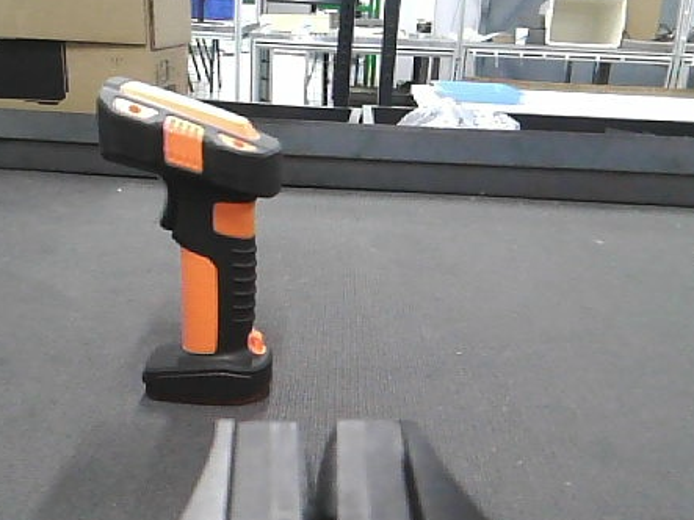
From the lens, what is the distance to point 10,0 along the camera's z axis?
0.949 metres

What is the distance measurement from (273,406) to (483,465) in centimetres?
12.8

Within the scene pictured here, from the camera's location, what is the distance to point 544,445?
0.443 m

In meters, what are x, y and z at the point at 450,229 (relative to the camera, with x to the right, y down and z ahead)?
(0.112, -0.033, 0.844)

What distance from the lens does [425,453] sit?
0.111 metres

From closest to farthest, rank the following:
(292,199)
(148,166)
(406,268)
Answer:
(148,166), (406,268), (292,199)

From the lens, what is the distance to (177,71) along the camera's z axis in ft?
3.706

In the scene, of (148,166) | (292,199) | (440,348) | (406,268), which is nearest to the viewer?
(148,166)

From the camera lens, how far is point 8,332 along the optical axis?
542 mm

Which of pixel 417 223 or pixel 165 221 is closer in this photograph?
pixel 165 221

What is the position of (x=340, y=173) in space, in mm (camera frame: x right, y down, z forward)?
(-8, -110, 986)

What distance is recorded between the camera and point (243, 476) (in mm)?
102

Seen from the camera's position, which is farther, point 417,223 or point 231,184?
point 417,223

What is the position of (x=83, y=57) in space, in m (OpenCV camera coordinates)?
(-0.333, -0.257, 0.980)

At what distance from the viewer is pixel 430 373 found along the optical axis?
517mm

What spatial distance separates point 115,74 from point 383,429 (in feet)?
3.149

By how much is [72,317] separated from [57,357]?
0.223 feet

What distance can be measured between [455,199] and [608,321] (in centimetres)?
36.7

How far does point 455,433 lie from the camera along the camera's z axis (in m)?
0.451

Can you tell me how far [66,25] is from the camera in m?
0.961

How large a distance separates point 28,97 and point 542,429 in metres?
0.809

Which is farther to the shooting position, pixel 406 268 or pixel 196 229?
pixel 406 268

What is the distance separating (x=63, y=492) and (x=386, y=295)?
33.3cm
